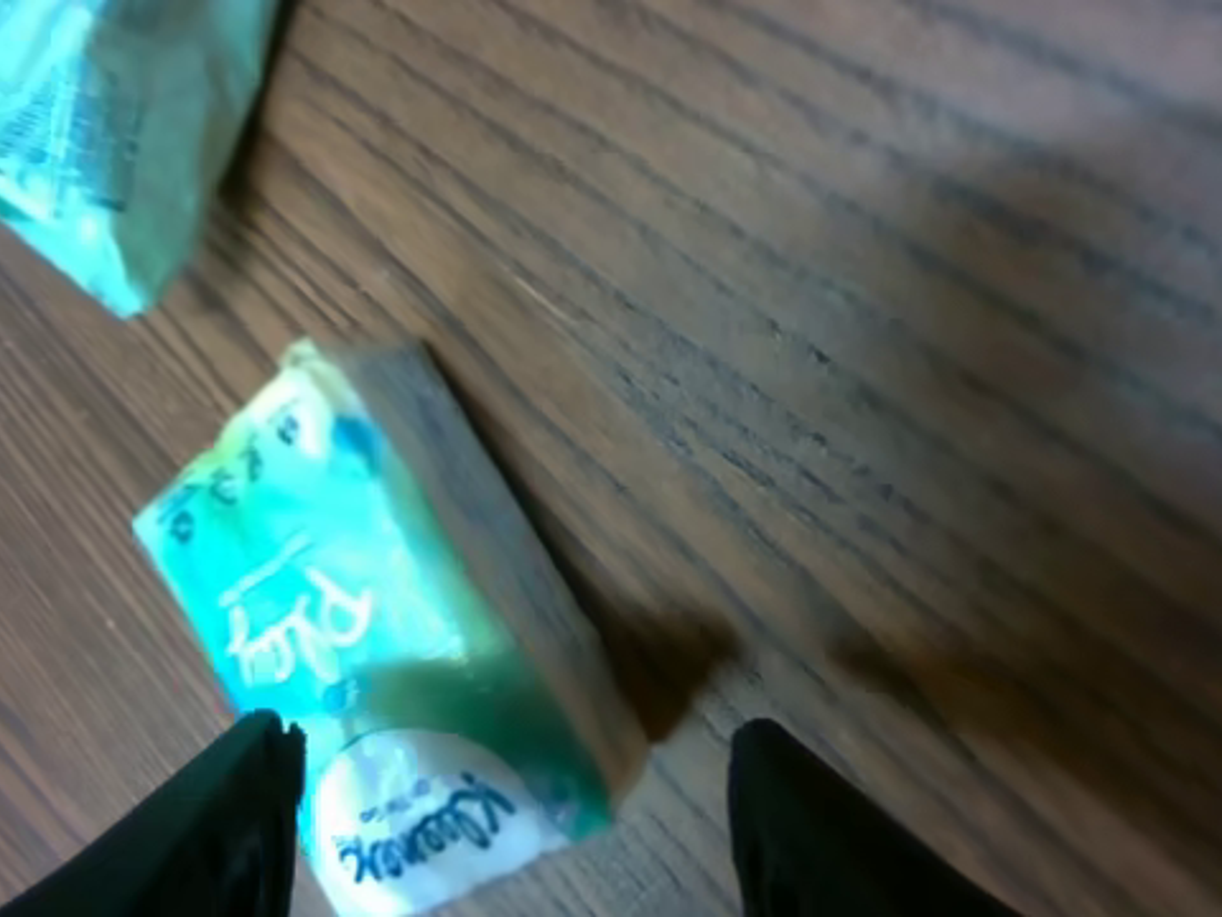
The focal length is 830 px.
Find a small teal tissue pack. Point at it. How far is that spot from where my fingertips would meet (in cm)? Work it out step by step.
Where the fingertips would meet: pixel (530, 758), depth ≈ 9.5 cm
Small teal tissue pack: pixel (400, 648), depth ≈ 10.3 cm
Ahead = object depth − fingertip depth = 10.3 − 9.5 = 0.8 cm
Right of the fingertips ≈ -1.6 cm
Down from the fingertips ≈ -1.1 cm
Straight-line distance = √(ahead² + right² + down²) = √(0.8² + (-1.6)² + (-1.1)²) = 2.1 cm
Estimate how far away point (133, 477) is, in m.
0.169
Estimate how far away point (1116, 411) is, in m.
0.092
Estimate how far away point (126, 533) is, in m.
0.172
